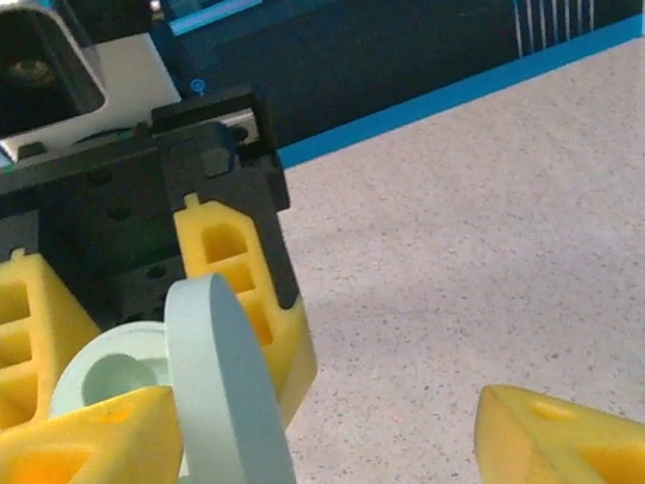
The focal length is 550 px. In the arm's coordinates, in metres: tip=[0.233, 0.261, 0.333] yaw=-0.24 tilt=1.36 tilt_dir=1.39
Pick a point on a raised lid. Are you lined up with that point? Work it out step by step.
Raised lid: at (226, 414)
Going straight down, the gripper lands: below the picture
Offset right in the picture ≈ -0.012 m
Offset up in the picture ≈ -0.007 m, after correcting for the viewing angle (in raw pixels, the point is above the landing spot)
Picture right, in the arm's axes = (cos(yaw), sin(yaw)) = (cos(-0.24), sin(-0.24)) = (0.971, -0.238)
Picture up, in the arm's axes = (-sin(yaw), cos(yaw)) = (0.238, 0.971)
Move = offset right × picture right + offset up × picture up = -0.012 × (0.971, -0.238) + (-0.007) × (0.238, 0.971) = (-0.013, -0.004) m
Goal = tip + move = (0.233, 0.261) + (-0.013, -0.004) = (0.220, 0.257) m
Length of the move = √((-0.013)² + (-0.004)²) = 0.014 m
Lined up (within 0.02 m)? 0.014 < 0.02, so yes
